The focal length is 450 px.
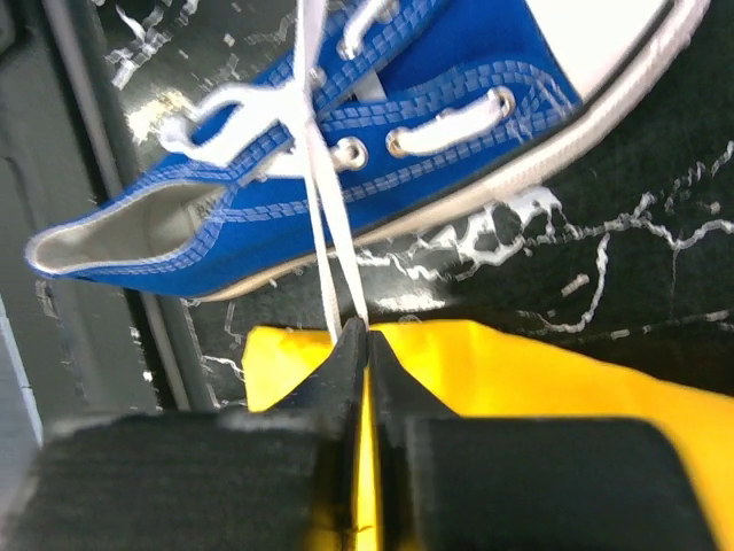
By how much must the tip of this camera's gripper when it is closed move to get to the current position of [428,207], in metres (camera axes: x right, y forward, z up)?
(0.023, 0.019, 0.047)

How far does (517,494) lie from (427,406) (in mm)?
53

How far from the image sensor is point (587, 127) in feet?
0.468

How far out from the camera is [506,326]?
18.7 centimetres

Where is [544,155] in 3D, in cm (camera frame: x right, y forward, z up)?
(5.8, 15.0, 4.2)

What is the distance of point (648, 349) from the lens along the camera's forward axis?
0.168m

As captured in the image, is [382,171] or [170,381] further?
[170,381]

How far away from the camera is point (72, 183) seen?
0.277 meters

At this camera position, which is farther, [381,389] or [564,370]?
[564,370]

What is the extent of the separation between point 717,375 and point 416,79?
0.150 metres

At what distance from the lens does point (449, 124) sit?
0.450 feet

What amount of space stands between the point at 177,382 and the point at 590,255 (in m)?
0.235

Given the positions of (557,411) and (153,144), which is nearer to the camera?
(557,411)

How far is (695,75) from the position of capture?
151 millimetres

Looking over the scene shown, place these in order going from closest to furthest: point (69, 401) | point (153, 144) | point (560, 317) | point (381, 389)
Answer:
point (381, 389) → point (560, 317) → point (153, 144) → point (69, 401)

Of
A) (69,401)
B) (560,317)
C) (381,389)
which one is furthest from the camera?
(69,401)

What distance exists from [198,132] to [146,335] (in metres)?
0.159

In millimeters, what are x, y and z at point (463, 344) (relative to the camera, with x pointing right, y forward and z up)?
(36, 175, -25)

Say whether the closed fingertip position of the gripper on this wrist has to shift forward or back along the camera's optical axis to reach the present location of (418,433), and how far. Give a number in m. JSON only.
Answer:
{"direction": "back", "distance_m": 0.115}

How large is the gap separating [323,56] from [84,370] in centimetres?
26.3

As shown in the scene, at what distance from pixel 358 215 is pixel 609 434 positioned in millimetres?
140

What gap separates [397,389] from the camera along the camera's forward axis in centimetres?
9.2

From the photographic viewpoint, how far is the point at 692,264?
159 mm

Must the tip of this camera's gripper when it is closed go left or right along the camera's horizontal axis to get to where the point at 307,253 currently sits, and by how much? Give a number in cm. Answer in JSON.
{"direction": "left", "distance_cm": 2.5}

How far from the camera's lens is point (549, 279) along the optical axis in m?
0.178

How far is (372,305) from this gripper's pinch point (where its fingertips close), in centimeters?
6.1

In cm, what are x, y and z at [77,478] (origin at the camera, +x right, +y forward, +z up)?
(-2.1, 3.1, -1.4)
